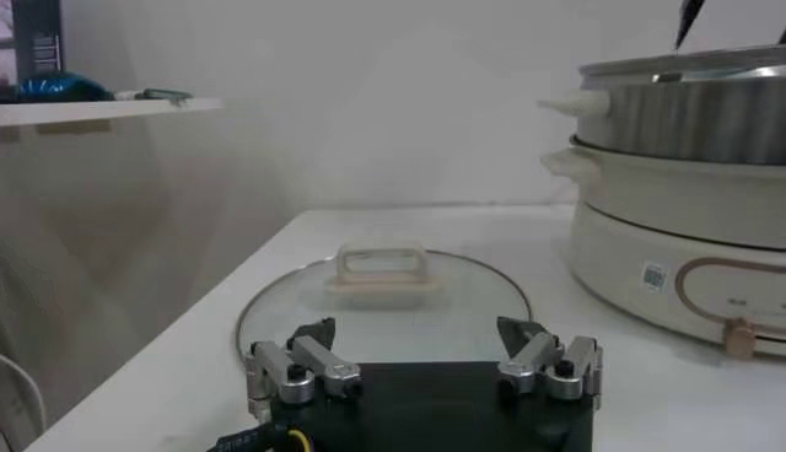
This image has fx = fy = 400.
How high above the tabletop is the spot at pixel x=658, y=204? 112 mm.
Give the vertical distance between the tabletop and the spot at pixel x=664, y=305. 31 mm.
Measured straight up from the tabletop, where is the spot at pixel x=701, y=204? 118 mm.
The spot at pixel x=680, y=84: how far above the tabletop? 201 mm.
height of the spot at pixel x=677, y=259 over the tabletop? 73 mm.
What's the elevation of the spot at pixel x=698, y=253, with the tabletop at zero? 81 mm.
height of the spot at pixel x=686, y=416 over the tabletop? 0 mm.
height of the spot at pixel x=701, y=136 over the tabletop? 166 mm.
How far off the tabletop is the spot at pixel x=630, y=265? 55 mm.
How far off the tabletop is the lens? 210 mm.
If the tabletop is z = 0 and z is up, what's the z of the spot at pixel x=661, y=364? 0 mm.
